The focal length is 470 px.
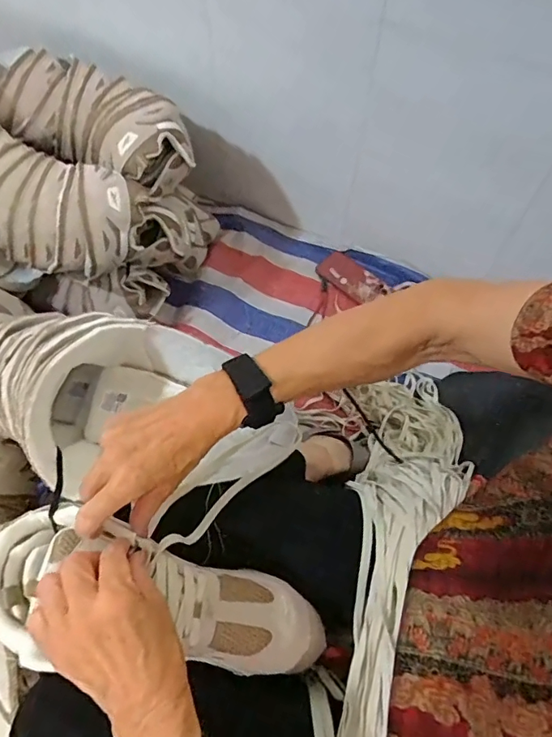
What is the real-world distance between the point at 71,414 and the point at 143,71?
72.6cm

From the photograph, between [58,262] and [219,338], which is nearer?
[58,262]

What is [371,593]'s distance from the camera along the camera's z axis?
407mm

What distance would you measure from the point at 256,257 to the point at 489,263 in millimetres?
484

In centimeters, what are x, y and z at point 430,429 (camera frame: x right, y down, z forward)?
(24.7, 9.7, 75.0)

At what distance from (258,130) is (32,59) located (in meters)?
0.384

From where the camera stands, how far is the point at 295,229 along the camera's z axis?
1.034 meters

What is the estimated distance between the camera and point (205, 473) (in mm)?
459

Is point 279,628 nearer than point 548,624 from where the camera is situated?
No

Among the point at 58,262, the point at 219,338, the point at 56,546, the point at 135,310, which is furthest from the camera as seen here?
the point at 219,338

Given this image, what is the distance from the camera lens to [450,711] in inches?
11.58

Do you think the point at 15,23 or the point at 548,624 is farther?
the point at 15,23

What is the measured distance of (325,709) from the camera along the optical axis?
38.7cm

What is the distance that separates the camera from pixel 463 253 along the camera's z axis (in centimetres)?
97.6

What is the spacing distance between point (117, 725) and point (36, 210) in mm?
622

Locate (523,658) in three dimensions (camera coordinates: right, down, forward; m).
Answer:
(0.142, 0.166, 0.270)

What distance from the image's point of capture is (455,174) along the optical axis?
0.784m

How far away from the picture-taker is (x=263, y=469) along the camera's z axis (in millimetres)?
466

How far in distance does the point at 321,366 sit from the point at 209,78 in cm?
71.3

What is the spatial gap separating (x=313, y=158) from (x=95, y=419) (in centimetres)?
64.6

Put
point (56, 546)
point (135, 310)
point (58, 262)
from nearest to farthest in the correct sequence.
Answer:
point (56, 546), point (58, 262), point (135, 310)

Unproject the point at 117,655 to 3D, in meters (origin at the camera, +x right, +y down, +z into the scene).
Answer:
(-0.095, 0.173, 0.286)

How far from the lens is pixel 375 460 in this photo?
2.352 ft
